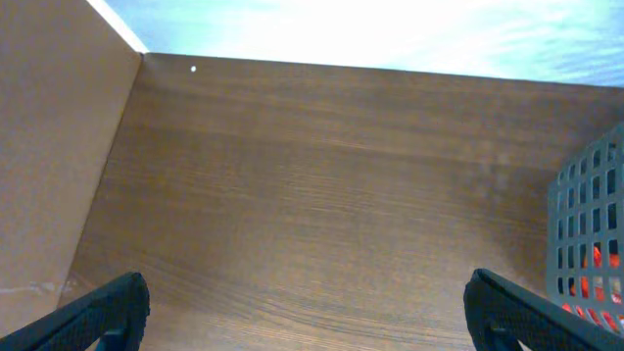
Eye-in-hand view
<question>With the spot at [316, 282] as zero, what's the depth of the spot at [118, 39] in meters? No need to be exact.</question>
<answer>The spot at [118, 39] is 0.09 m farther back.</answer>
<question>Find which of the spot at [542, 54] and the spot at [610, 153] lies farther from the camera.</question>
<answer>I think the spot at [542, 54].</answer>
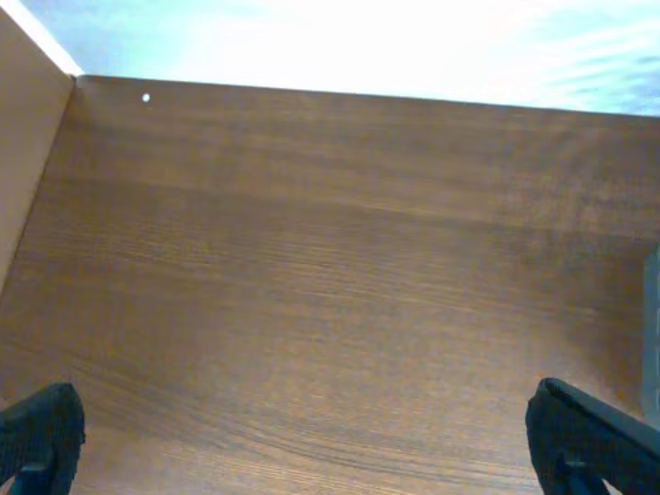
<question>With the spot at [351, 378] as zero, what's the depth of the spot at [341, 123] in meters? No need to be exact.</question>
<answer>The spot at [341, 123] is 0.09 m farther back.</answer>
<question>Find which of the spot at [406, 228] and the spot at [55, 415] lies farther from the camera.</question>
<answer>I think the spot at [406, 228].</answer>
